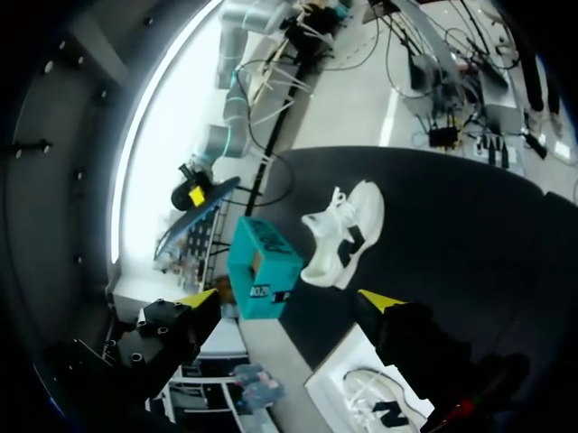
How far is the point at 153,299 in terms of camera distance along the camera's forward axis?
2.639 metres

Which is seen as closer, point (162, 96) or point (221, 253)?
point (162, 96)

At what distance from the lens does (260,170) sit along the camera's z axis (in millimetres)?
3290

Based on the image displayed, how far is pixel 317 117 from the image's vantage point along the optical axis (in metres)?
2.293

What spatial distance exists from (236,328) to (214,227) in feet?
6.229

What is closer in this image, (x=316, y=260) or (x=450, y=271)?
(x=450, y=271)

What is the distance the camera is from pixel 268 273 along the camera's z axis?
1.962 ft

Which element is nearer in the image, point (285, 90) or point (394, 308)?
point (394, 308)

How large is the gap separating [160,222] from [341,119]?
10.450ft

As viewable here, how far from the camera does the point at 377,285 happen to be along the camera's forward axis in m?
0.395

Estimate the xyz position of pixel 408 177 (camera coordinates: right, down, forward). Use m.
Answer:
(0.276, -0.104, 0.373)

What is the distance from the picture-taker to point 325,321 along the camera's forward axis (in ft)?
1.642

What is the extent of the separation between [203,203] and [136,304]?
3.580m

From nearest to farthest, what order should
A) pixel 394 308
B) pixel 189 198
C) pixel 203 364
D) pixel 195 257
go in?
pixel 394 308, pixel 189 198, pixel 203 364, pixel 195 257

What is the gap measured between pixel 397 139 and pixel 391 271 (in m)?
1.317

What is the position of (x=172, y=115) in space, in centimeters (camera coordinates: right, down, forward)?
(-189.3, -172.2, 230.5)

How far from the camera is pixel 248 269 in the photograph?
0.994 meters

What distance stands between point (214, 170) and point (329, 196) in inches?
111.23

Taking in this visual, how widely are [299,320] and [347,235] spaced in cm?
37.5

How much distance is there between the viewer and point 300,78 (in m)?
2.959

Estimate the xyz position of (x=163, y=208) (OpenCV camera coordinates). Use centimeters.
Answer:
(-215.0, -22.6, 271.5)

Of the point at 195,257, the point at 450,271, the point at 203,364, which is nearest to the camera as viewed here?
the point at 450,271

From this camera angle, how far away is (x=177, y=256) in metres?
3.077
